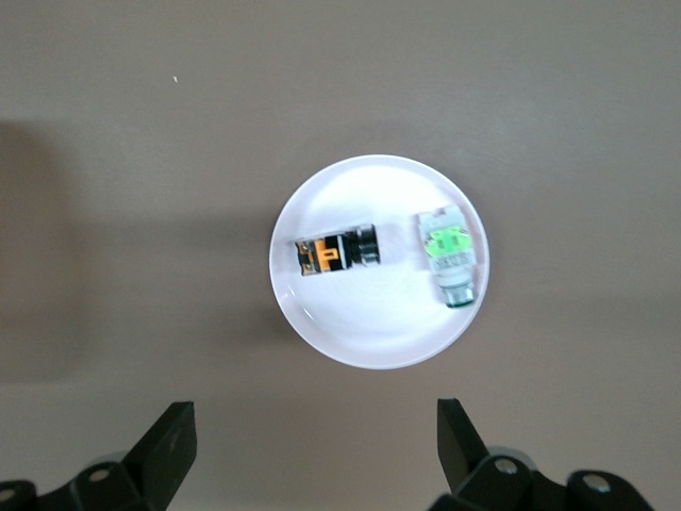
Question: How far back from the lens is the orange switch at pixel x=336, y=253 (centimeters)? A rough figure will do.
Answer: It's about 33 centimeters away.

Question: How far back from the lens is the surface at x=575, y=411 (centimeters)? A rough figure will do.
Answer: Its depth is about 37 centimeters.

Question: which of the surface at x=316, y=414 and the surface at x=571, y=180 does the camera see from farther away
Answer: The surface at x=316, y=414 is further.

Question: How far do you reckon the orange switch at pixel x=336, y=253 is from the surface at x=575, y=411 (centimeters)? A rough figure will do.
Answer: I'd say 26 centimeters.

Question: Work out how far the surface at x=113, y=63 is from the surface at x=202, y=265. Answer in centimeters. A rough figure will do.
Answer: About 19 centimeters.

